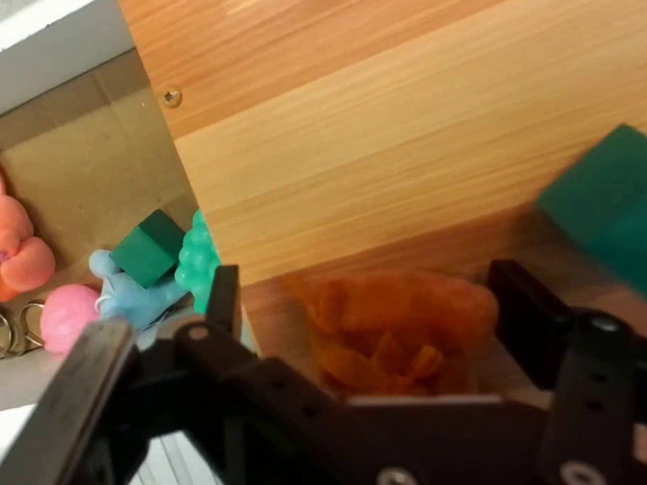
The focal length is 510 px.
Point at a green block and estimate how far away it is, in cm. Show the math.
Pixel: (145, 253)
Edge pixels: (127, 274), (176, 225)
Apparent size = sqrt((176 - 127)^2 + (274 - 225)^2) = 69 px
Actual size: about 3.7 cm
Distance = focal length * actual size / apparent size = 510 * 3.7 / 69 = 27.3 cm
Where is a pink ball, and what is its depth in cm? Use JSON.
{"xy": [67, 314], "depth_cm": 29.6}
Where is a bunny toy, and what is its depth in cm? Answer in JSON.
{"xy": [2, 237], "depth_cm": 29.9}
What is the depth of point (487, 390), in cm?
16.8
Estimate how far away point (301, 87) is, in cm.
16.6
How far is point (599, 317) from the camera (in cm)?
12.2
